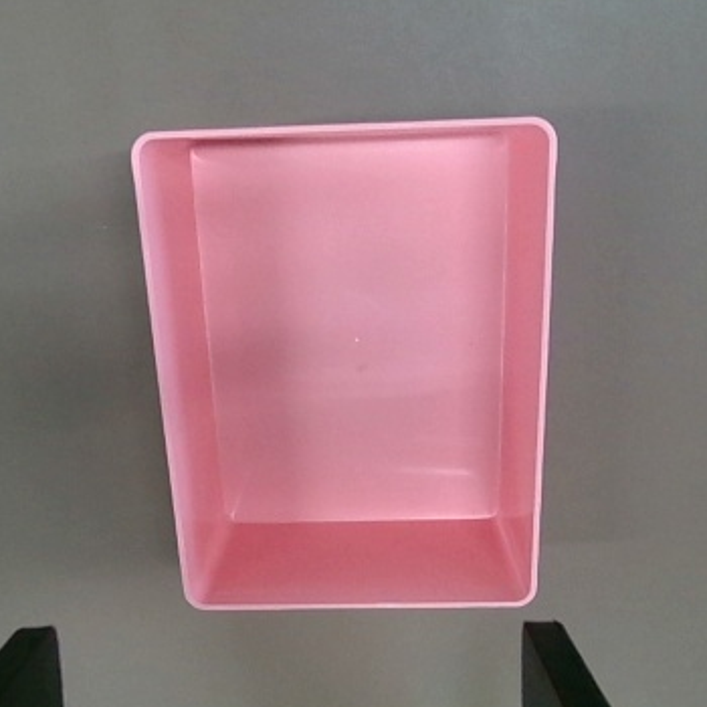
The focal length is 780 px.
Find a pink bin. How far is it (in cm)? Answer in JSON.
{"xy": [350, 330], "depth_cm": 57.7}
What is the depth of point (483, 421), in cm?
59.6
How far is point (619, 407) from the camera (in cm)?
58.7
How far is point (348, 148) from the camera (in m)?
0.53
